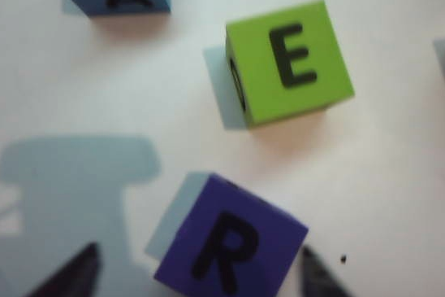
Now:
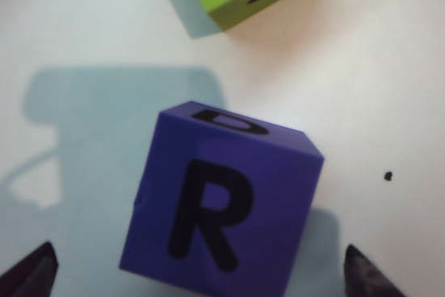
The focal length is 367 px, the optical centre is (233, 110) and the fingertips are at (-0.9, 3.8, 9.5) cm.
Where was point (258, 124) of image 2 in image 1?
[262, 199]
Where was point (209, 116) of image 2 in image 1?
[234, 186]
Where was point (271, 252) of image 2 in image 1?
[262, 287]
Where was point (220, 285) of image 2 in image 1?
out of view
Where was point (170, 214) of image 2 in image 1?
[199, 246]
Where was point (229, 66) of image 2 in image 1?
[247, 154]
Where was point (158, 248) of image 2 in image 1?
[184, 269]
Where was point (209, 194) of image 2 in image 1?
[228, 237]
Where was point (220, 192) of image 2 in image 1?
[236, 237]
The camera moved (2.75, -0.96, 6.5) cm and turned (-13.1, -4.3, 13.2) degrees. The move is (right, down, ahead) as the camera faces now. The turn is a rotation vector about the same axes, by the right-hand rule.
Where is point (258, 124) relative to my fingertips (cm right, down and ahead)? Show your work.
In image 1: (262, 199)
Lens distortion: small
Corrected for the turn = (262, 199) rotated by (13.1, 4.3, -13.2) degrees = (298, 103)
Shift in x = 298 - 258 = 40 px
Pixels from centre = 298 - 233 = 65 px
Depth = (focal length * move right - pixels from centre * move ahead) / shift = (367 * 2.75 - 65 * 6.5) / 40 = (1009.25 - 422.5) / 40 = 586.75 / 40 = 14.7 cm
Right of the camera = (x - centre x) * depth / focal length = (258 - 233) * 14.7 / 367 = 1.0 cm
Down from the camera = (y - centre y) * depth / focal length = (124 - 110) * 14.7 / 367 = 0.6 cm
Offset = (right, down, depth) - fingertips = (1.0, 0.6, 14.7) - (-0.9, 3.8, 9.5) = (1.9, -3.2, 5.2) cm
Between the fingers? no
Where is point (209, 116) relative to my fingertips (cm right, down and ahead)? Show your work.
In image 1: (234, 186)
Lens distortion: small
Corrected for the turn = (234, 186) rotated by (13.1, 4.3, -13.2) degrees = (269, 97)
Shift in x = 269 - 209 = 60 px
Pixels from centre = 269 - 233 = 36 px
Depth = (focal length * move right - pixels from centre * move ahead) / shift = (367 * 2.75 - 36 * 6.5) / 60 = (1009.25 - 234) / 60 = 775.25 / 60 = 12.9 cm
Right of the camera = (x - centre x) * depth / focal length = (209 - 233) * 12.9 / 367 = -0.8 cm
Down from the camera = (y - centre y) * depth / focal length = (116 - 110) * 12.9 / 367 = 0.2 cm
Offset = (right, down, depth) - fingertips = (-0.8, 0.2, 12.9) - (-0.9, 3.8, 9.5) = (0.1, -3.6, 3.4) cm
Between the fingers? no
